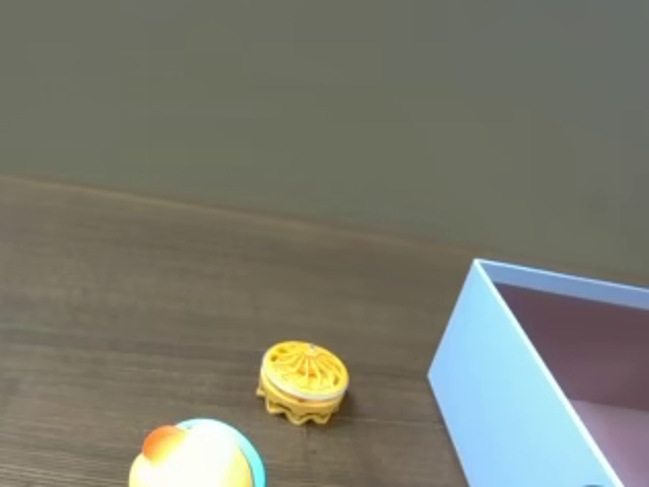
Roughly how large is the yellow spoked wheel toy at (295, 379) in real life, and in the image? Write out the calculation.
Physical span ~ 4.8 cm
Opposite edges: (264, 364), (340, 401)
Span in the image = sqrt((340 - 264)**2 + (401 - 364)**2) = 85 px
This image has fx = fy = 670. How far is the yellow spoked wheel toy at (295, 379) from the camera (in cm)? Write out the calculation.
Depth = focal length * physical span / span in the image = 670 * 4.8 / 85 = 37.8 cm
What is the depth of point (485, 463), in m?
0.348
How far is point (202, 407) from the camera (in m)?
0.377
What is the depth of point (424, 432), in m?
0.396
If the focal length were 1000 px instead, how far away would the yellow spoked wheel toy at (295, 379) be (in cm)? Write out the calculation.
Depth = focal length * physical span / span in the image = 1000 * 4.8 / 85 = 56.5 cm
